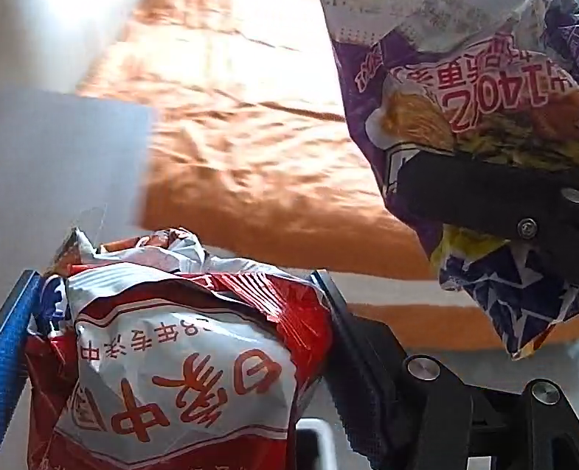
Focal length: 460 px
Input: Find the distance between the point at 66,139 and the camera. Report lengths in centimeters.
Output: 38.0 cm
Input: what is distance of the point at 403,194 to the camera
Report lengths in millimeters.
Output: 126 mm
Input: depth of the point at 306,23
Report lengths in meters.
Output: 1.692 m
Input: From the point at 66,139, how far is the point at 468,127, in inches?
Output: 14.8 in
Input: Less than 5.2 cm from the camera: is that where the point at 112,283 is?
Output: no
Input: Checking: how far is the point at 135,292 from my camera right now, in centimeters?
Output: 9.4 cm
